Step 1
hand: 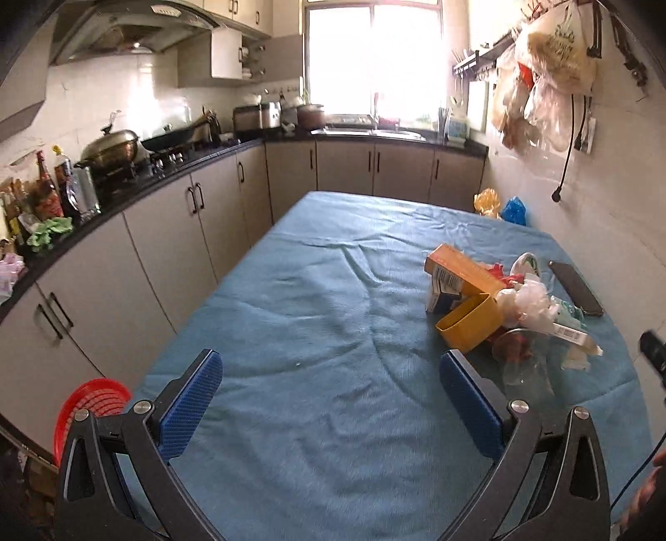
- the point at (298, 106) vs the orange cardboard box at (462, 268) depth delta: 1.355 m
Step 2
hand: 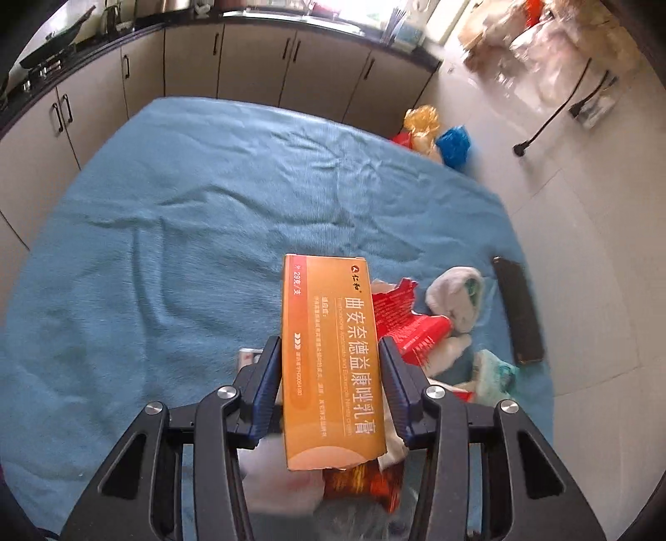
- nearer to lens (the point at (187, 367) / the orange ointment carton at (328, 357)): the orange ointment carton at (328, 357)
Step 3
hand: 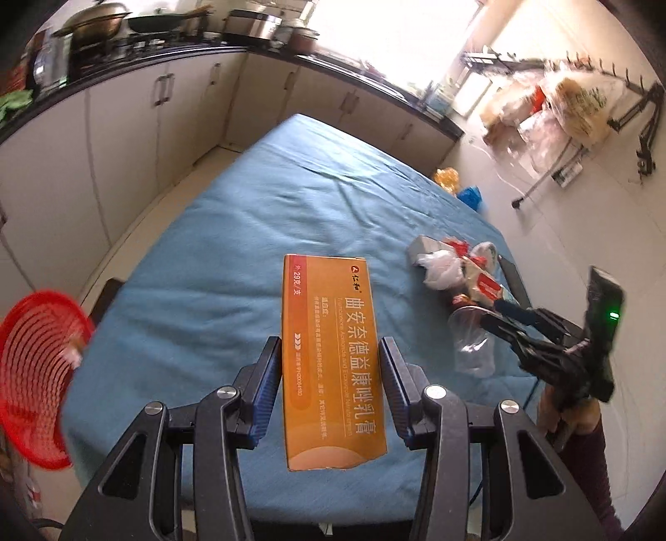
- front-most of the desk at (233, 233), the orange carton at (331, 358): the orange carton
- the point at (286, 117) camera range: 1.384 m
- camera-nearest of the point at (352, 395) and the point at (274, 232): the point at (352, 395)
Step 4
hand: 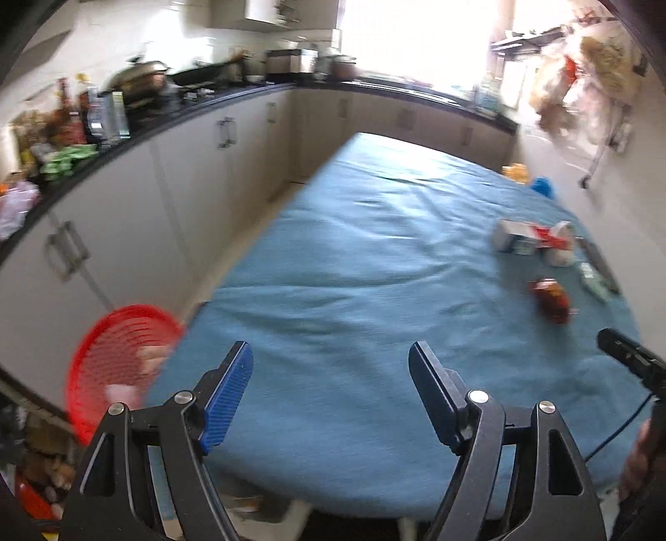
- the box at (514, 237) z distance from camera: 0.281 m
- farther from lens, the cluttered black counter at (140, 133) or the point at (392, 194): the cluttered black counter at (140, 133)
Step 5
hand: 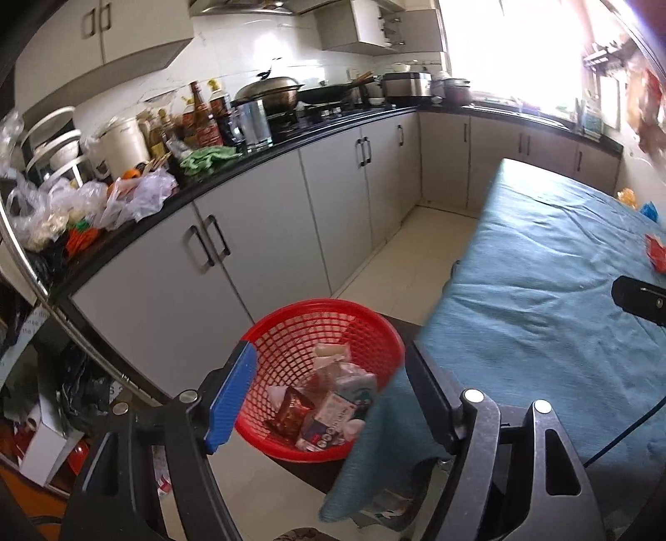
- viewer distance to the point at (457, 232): 1.511 m
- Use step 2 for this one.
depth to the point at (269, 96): 1.089 m
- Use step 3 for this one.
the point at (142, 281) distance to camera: 0.176 m
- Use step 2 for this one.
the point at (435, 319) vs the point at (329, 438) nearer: the point at (329, 438)
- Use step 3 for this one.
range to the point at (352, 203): 0.380 m
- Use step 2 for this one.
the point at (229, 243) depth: 0.212 m
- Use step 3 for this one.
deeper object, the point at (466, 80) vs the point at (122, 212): the point at (466, 80)
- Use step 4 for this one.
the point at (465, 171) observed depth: 0.502 m
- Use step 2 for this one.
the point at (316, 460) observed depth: 0.081 m
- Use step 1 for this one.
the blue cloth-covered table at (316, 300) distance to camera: 0.322 m
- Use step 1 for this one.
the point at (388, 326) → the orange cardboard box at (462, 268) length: 0.115 m
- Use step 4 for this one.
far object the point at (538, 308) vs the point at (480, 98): the point at (480, 98)
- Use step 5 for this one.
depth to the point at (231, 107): 0.722 m
